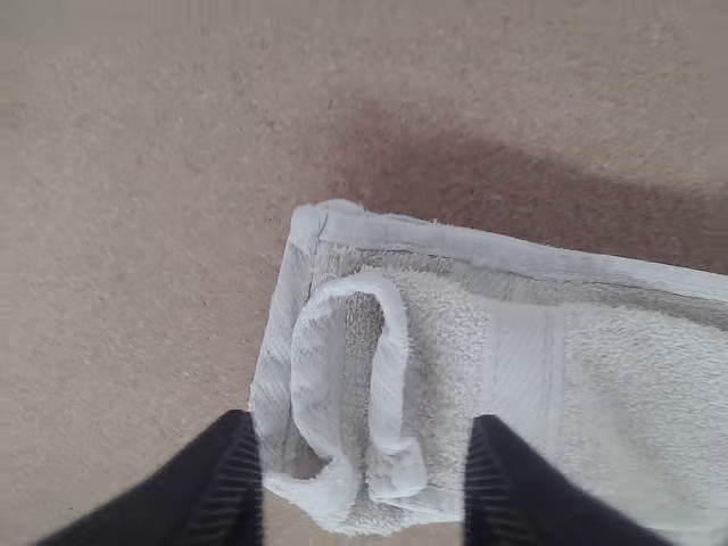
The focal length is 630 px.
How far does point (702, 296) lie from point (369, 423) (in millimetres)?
130

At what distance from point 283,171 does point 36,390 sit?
0.161m

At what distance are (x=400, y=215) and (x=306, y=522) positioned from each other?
0.441ft

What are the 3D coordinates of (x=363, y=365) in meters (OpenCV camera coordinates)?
(-0.003, 0.024, 0.194)

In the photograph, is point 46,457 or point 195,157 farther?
point 46,457

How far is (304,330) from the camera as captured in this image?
0.606 feet

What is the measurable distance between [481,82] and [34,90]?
19.8 cm

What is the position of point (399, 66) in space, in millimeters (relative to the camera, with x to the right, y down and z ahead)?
(10, -82, 220)

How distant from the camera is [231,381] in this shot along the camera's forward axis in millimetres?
245

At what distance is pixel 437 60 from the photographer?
21.9 cm

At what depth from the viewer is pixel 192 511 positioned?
61 millimetres

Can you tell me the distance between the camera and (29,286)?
0.250 meters

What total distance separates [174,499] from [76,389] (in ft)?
0.741

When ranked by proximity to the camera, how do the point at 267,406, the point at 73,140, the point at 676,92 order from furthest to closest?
the point at 73,140 → the point at 676,92 → the point at 267,406

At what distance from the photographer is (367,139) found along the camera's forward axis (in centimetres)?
22.6

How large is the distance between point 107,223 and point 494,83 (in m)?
0.165

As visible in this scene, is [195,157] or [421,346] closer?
[421,346]

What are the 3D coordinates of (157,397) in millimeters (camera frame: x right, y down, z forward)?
(-91, 47, 250)

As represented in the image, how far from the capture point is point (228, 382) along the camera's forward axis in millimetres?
245

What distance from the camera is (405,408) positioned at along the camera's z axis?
18.9 centimetres

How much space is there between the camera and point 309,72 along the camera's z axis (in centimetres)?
22.4

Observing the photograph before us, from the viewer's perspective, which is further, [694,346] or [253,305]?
[253,305]

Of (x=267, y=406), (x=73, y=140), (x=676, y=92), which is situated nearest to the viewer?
(x=267, y=406)
